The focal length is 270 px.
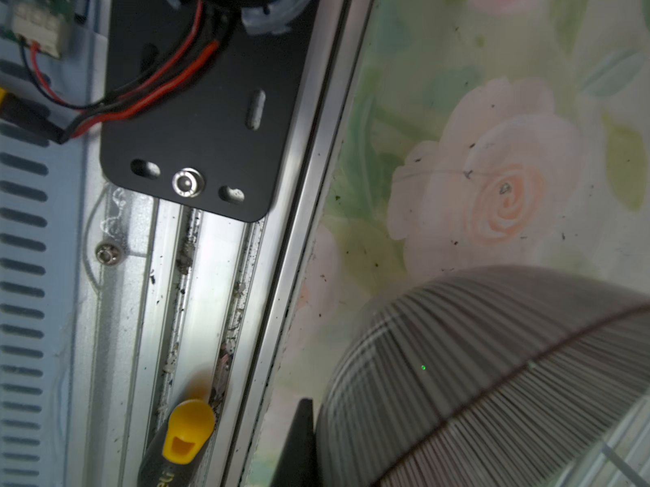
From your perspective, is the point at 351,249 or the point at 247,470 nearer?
the point at 351,249

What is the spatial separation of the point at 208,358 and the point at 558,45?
23.6 cm

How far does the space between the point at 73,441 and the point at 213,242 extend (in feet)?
0.45

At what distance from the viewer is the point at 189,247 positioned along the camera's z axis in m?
0.14

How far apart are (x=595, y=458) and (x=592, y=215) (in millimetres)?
222

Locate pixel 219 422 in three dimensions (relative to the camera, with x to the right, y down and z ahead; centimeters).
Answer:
(-6.6, 10.5, 16.5)

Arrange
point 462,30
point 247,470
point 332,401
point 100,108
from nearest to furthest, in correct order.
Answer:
1. point 332,401
2. point 100,108
3. point 462,30
4. point 247,470

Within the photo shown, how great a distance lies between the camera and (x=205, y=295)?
14.3 centimetres

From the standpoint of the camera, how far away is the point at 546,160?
152 millimetres

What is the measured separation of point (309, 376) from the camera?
0.17m

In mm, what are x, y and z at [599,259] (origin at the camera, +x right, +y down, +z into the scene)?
(175, 10, 175)

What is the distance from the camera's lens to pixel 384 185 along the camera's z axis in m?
0.14

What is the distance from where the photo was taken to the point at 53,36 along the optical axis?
0.326 feet

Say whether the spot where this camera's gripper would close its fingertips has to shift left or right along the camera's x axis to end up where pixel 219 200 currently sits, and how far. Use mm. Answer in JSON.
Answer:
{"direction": "left", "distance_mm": 46}

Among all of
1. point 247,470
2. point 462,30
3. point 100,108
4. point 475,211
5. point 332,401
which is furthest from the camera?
point 247,470

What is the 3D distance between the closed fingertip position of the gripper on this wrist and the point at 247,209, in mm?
85

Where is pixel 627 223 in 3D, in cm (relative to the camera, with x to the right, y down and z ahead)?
(18.7, -1.1, 17.1)

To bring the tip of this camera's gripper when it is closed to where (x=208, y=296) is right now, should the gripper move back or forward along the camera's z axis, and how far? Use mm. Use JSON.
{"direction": "forward", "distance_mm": 52}

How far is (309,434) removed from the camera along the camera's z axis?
0.238 ft

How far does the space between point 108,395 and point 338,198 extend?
6.36 inches

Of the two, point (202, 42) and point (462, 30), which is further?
point (462, 30)

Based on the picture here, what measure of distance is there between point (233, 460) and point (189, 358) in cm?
7.9

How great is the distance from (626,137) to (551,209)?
52mm

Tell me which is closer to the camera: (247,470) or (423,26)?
(423,26)

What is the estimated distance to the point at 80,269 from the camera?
0.420 feet

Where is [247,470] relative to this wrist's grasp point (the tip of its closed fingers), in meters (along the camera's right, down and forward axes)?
(-0.051, 0.088, 0.085)

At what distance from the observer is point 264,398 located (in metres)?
0.17
